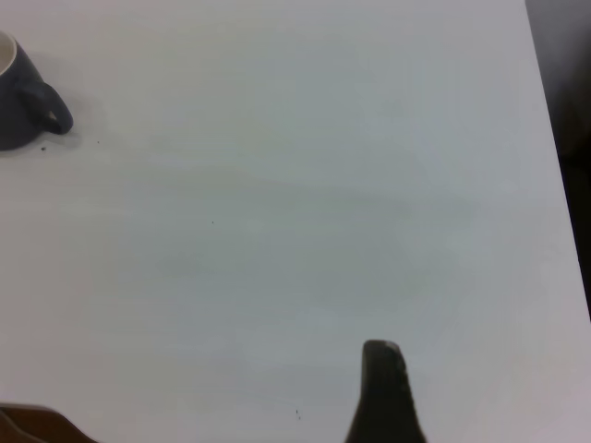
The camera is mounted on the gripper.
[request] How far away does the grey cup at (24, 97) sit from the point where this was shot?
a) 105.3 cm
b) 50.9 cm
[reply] b
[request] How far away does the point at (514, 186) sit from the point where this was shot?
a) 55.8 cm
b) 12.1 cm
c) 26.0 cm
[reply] a
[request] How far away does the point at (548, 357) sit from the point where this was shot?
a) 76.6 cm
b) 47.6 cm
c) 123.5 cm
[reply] b
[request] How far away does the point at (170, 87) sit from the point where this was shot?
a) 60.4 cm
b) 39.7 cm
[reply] a
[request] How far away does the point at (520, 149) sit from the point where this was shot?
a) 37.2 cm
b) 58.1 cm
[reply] b
